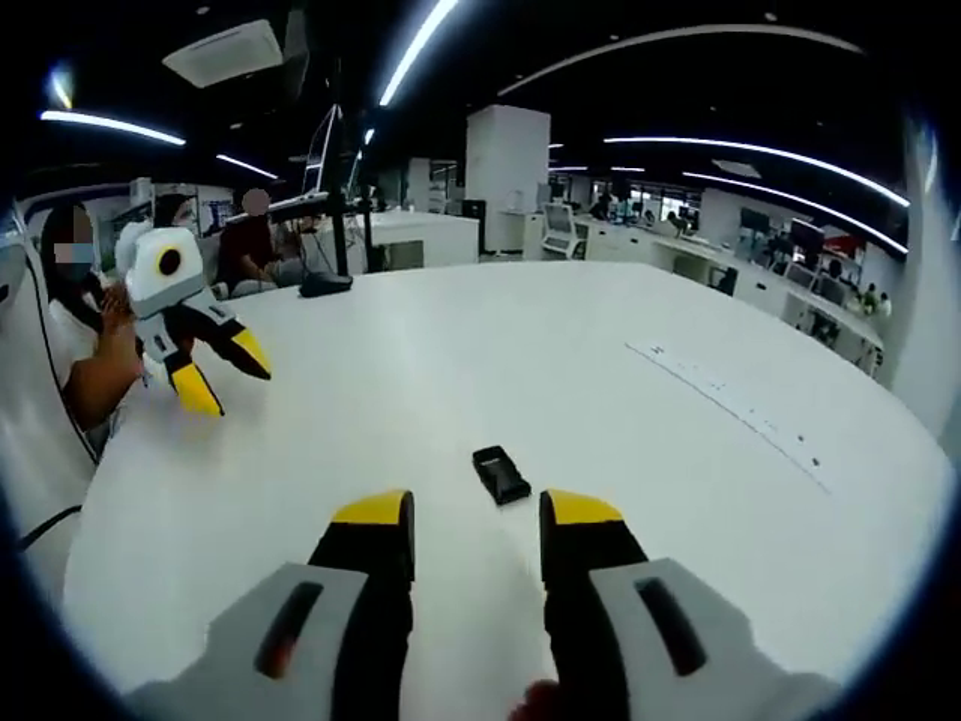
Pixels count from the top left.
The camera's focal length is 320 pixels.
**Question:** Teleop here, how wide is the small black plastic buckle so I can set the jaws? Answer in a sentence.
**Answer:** From the image, the width of the small black plastic buckle is estimated at 2.0 centimetres.

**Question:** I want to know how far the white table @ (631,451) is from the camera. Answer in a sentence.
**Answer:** From where the picture was taken, the white table is about 18.9 centimetres away.

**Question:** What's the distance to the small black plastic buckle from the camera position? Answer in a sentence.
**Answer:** The camera's distance to the small black plastic buckle comes out to 16.5 centimetres.

